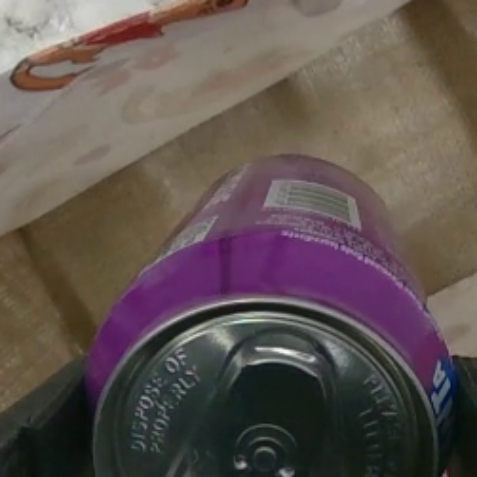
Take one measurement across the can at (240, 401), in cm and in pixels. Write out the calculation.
Real size ~ 5.9 cm
Edges: (96, 464), (432, 318)
Apparent size = sqrt((432 - 96)**2 + (464 - 318)**2) = 366 px
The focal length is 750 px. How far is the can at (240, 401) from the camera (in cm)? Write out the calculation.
Distance from the camera = focal length * real size / apparent size = 750 * 5.9 / 366 = 12.1 cm
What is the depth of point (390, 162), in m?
0.32
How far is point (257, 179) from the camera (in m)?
0.17
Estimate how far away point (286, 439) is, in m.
0.12
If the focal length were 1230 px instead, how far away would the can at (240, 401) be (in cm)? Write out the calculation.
Distance from the camera = focal length * real size / apparent size = 1230 * 5.9 / 366 = 19.8 cm
